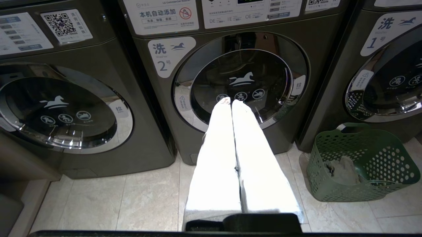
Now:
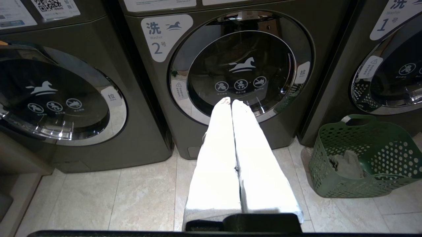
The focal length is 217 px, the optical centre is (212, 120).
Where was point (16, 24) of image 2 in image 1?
[34, 48]
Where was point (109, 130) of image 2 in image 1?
[115, 138]
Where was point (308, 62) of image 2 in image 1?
[303, 75]
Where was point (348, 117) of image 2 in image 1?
[343, 125]
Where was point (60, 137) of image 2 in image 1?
[70, 146]
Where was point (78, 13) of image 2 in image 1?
[91, 37]
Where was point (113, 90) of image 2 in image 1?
[120, 103]
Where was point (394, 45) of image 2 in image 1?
[383, 60]
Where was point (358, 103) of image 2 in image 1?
[352, 111]
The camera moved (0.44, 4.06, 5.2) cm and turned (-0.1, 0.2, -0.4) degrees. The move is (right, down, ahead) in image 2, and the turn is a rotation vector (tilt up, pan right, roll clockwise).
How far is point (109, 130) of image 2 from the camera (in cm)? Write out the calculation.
Same point in image 1: (115, 138)
Lens distortion: small
Corrected for the turn = (115, 138) rotated by (0.1, -0.2, 0.4) degrees = (114, 137)
Shift in y = 137 - 130 = 7 px, too small to triangulate
Estimated depth ≈ 98.7 cm
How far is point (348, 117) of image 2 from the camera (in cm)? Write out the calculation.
Same point in image 1: (343, 125)
Lens distortion: small
Corrected for the turn = (343, 125) rotated by (0.1, -0.2, 0.4) degrees = (342, 126)
Shift in y = 126 - 117 = 9 px, too small to triangulate
Estimated depth ≈ 98.1 cm
